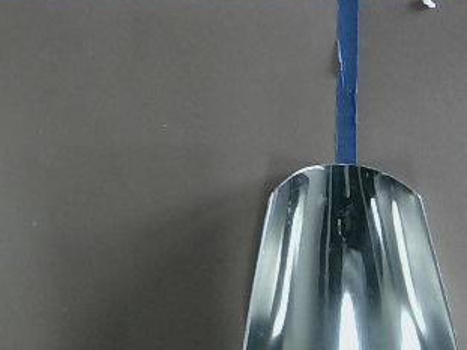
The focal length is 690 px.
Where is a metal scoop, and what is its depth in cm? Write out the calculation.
Pixel: (350, 329)
Endpoints: (247, 328), (452, 328)
Apparent size = 452 − 247 = 205 px
Actual size ≈ 9.4 cm
Distance from the camera = focal length × actual size ÷ apparent size = 690 × 9.4 ÷ 205 = 31.6 cm
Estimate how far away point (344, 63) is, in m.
0.341
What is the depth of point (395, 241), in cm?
32.5
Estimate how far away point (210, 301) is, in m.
0.349
